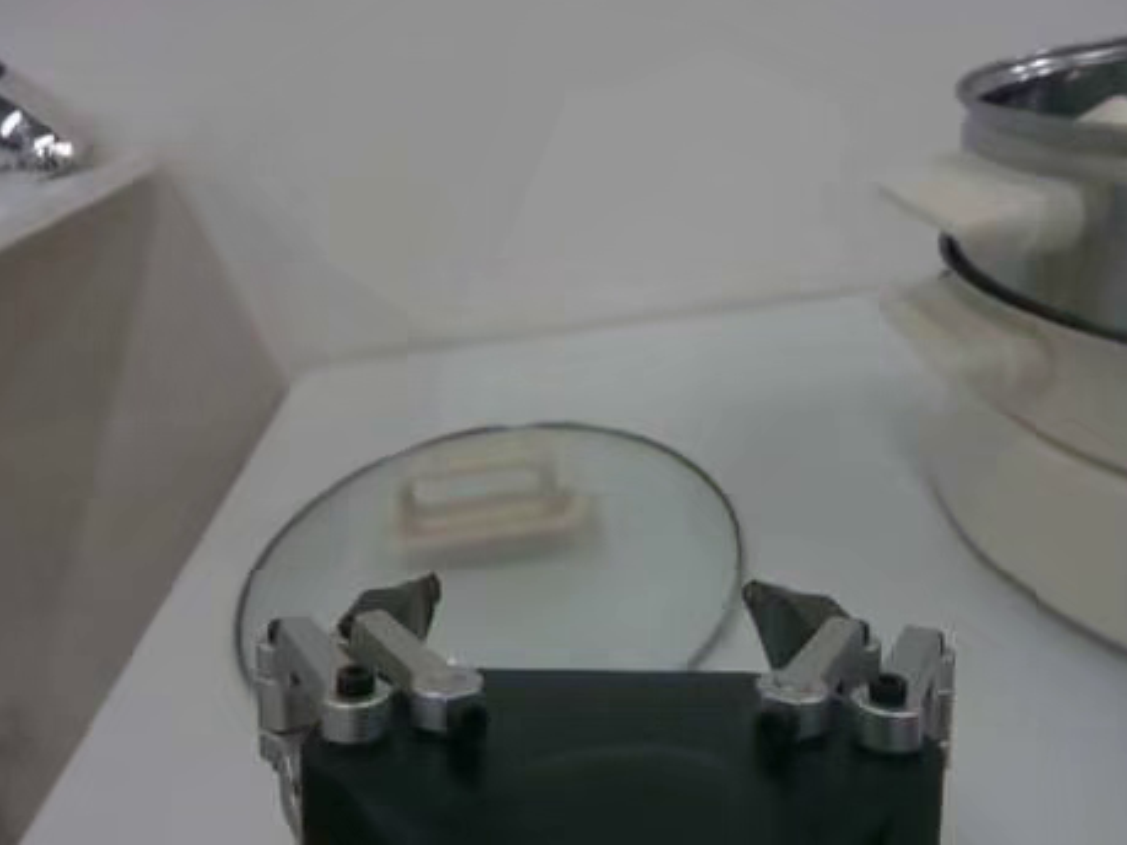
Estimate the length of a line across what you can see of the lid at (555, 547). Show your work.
Real size ≈ 28.4 cm
Edge pixels: (266, 554), (740, 543)
Size in pixels = √((740 - 266)² + (554 - 543)²) = 474 px
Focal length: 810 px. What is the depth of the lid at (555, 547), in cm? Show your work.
Depth = focal length · real size / size in pixels = 810 · 28.4 / 474 = 48.5 cm
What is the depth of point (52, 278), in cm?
71.3
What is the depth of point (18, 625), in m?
0.901
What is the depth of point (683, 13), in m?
0.618
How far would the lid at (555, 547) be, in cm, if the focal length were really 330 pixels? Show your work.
Depth = focal length · real size / size in pixels = 330 · 28.4 / 474 = 19.8 cm
